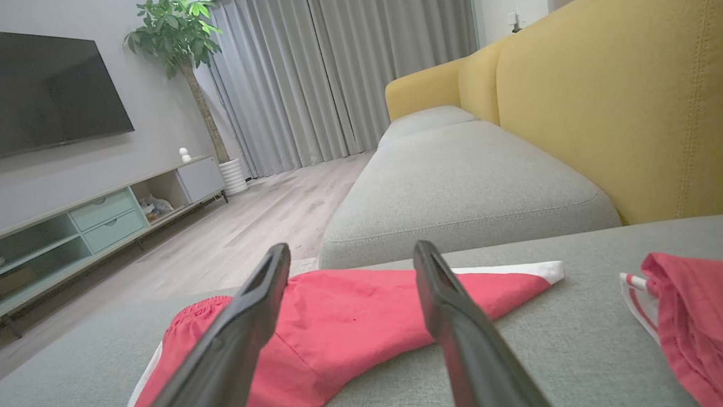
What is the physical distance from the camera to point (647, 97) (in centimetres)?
46.8

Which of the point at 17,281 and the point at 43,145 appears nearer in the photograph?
the point at 17,281

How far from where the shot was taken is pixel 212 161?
2.90 m

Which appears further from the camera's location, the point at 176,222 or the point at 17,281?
the point at 176,222

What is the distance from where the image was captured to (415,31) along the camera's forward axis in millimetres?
3268

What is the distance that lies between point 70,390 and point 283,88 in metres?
3.74

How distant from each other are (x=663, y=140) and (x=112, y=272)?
8.614 feet

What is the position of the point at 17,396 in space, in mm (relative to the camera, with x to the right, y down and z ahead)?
(-420, 233, 315)

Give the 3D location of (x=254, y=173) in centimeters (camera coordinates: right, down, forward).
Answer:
(-142.0, -39.3, 405.6)

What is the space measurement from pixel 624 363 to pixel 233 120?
4.25 metres

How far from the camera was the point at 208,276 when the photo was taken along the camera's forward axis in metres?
1.45

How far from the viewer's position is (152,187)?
2569mm

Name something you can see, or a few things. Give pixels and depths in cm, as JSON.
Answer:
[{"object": "garment", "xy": [335, 328], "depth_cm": 25.4}]

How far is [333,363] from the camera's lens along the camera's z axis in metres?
0.22

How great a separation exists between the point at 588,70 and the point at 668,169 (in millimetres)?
267

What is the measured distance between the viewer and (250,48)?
11.730 feet

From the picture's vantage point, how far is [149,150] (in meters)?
2.68

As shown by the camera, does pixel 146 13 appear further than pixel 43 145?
Yes
